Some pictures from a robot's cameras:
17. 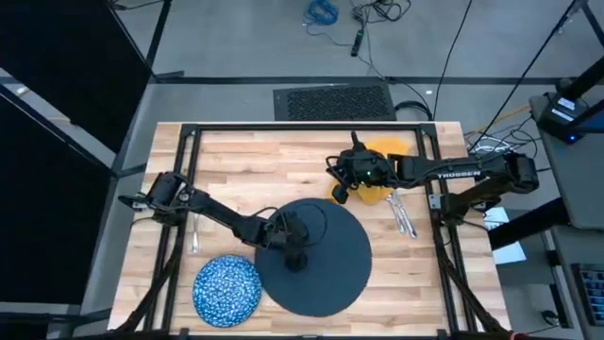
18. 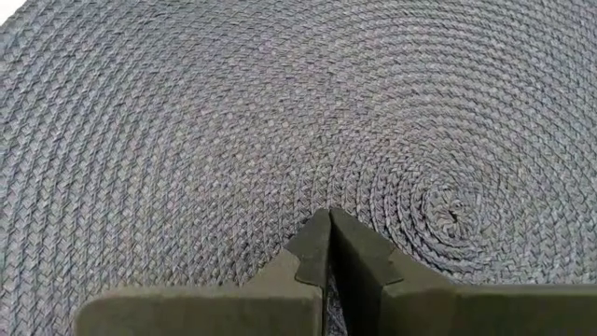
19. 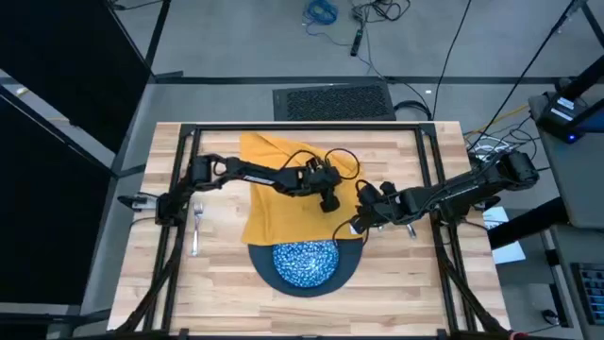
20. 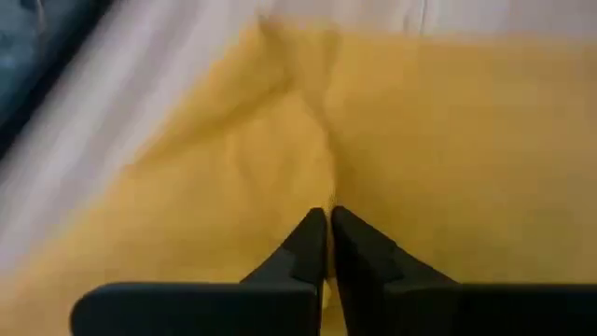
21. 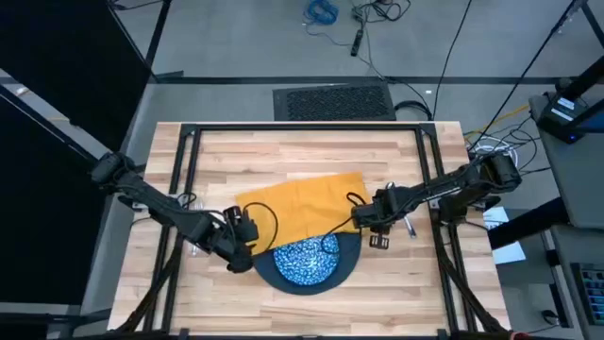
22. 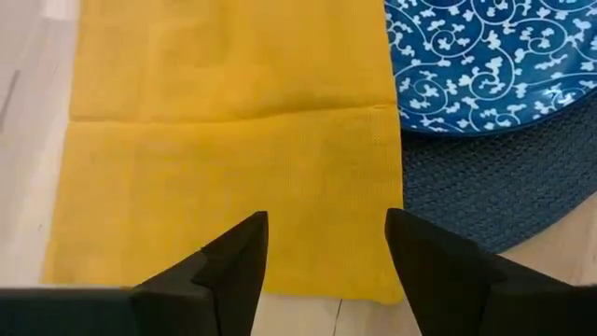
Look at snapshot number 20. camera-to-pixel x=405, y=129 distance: 15.1 cm
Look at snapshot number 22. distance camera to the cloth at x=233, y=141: 19.2 cm
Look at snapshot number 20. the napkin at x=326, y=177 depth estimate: 14.7 cm
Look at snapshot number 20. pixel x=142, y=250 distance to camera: 15.3 cm
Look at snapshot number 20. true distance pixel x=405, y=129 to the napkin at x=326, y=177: 4.7 cm
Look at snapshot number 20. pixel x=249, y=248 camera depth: 14.2 cm
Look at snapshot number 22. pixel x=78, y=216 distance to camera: 20.1 cm
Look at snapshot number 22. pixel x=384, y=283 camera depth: 17.1 cm
